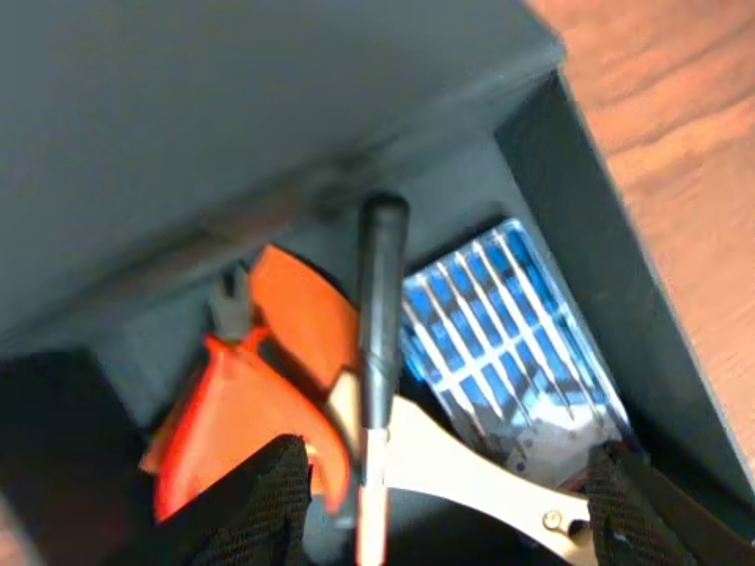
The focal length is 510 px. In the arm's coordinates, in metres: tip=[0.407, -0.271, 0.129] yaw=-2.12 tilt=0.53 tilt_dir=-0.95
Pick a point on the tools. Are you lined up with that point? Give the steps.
Tools: at (246, 392)
Spot straight below the gripper: (396, 388)
Gap right in the picture ≈ -0.053 m
Gap up in the picture ≈ -0.004 m
Picture right, in the arm's axes = (cos(yaw), sin(yaw)) = (cos(-2.12), sin(-2.12)) = (-0.522, -0.853)
Picture up, in the arm's axes = (-sin(yaw), cos(yaw)) = (0.853, -0.522)
Move = gap right × picture right + gap up × picture up = -0.053 × (-0.522, -0.853) + (-0.004) × (0.853, -0.522) = (0.024, 0.047) m
Target = tip + move = (0.407, -0.271) + (0.024, 0.047) = (0.431, -0.224) m
Length of the move = √(0.024² + 0.047²) = 0.053 m
Lined up (within 0.02 m)? 0.053 ≥ 0.02, so no
